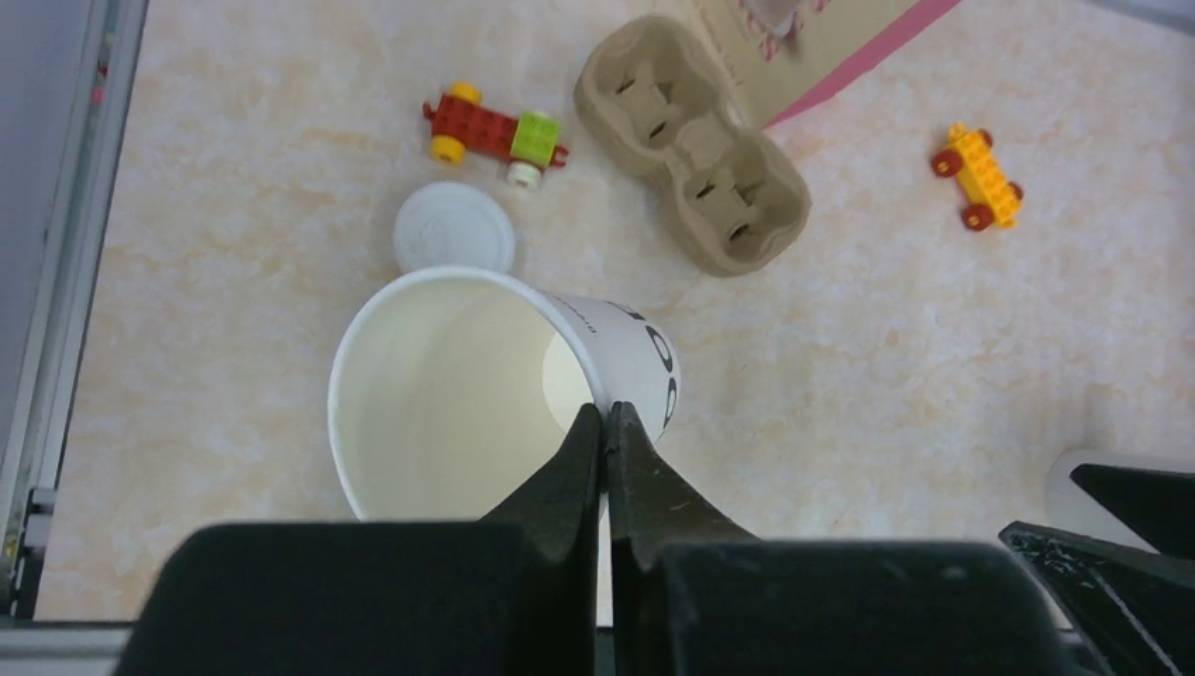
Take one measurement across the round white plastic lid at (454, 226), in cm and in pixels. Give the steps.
Real span ≈ 9.1 cm
Endpoints: (393, 226), (512, 226)
Apparent span = 512 - 393 = 119 px
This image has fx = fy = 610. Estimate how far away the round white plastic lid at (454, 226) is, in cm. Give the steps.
Distance = focal length · real span / apparent span = 610 · 9.1 / 119 = 46.6 cm
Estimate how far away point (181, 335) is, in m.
0.45
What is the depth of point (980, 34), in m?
0.66
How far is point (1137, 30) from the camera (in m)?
0.72
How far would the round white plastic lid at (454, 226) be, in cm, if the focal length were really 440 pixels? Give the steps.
Distance = focal length · real span / apparent span = 440 · 9.1 / 119 = 33.6 cm
